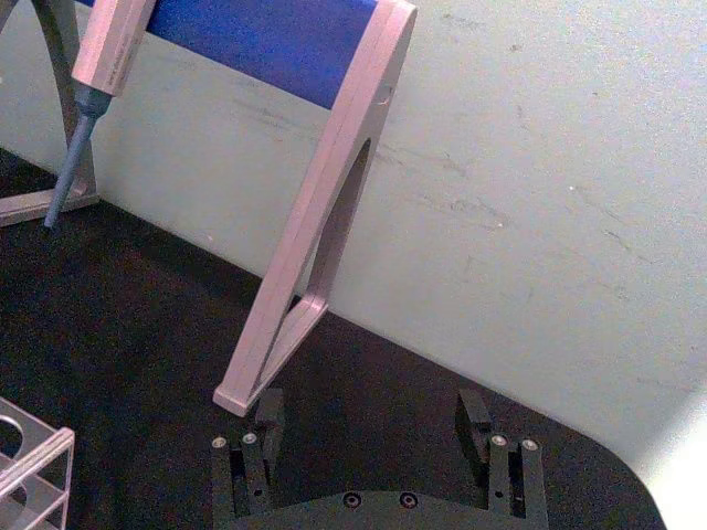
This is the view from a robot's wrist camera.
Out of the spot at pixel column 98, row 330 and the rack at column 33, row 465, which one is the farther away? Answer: spot at pixel column 98, row 330
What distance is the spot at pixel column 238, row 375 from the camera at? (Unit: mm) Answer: 295
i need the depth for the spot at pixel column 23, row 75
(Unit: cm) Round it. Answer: 48
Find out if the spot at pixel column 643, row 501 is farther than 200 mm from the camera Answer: yes
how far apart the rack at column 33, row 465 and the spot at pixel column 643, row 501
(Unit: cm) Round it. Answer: 44
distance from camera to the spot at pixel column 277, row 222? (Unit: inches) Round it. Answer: 18
